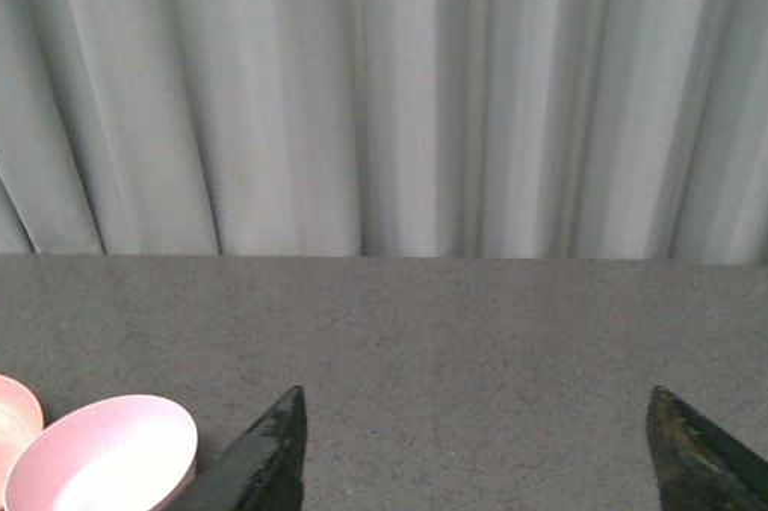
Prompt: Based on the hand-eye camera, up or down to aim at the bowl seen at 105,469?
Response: Down

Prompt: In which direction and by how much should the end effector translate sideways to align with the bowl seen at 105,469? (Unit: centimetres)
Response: Left 24.0 cm

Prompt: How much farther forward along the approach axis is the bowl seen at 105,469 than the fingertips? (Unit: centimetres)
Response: 23.1 cm

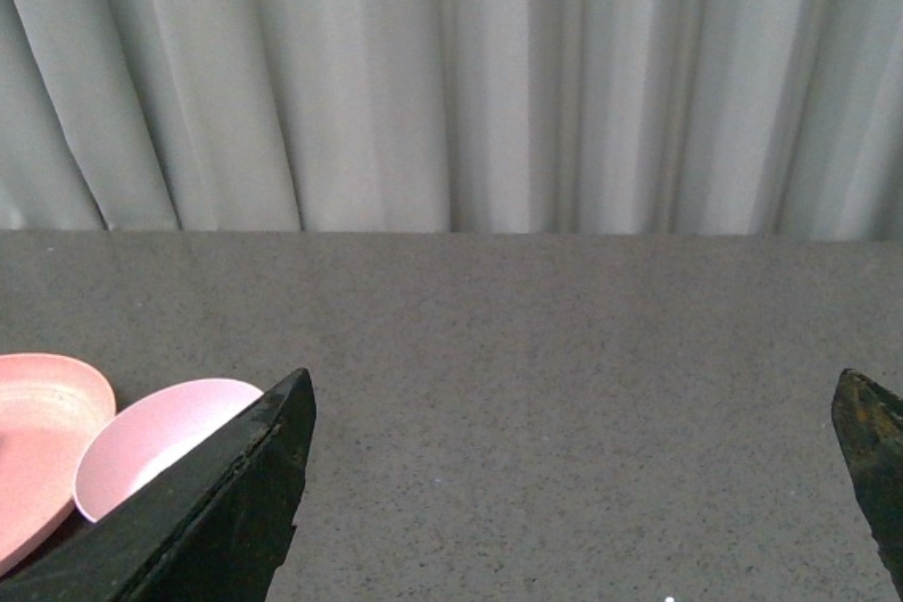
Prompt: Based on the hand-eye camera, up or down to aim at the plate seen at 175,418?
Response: Down

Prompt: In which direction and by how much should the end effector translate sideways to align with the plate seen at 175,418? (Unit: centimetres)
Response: Left 24.5 cm

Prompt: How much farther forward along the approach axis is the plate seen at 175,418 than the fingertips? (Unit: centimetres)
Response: 24.5 cm

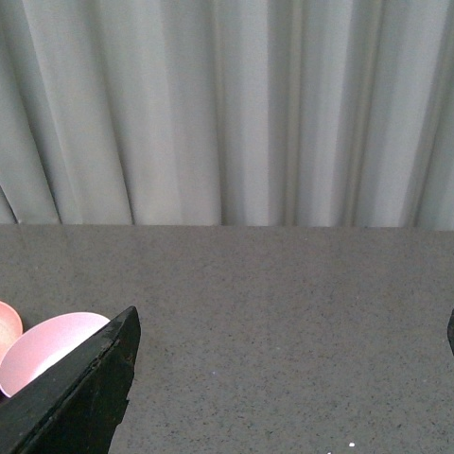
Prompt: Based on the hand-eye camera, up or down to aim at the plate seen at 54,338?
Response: Down

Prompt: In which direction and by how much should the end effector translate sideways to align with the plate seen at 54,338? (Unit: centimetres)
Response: Left 24.8 cm

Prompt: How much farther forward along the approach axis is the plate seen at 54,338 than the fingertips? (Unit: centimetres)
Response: 24.3 cm

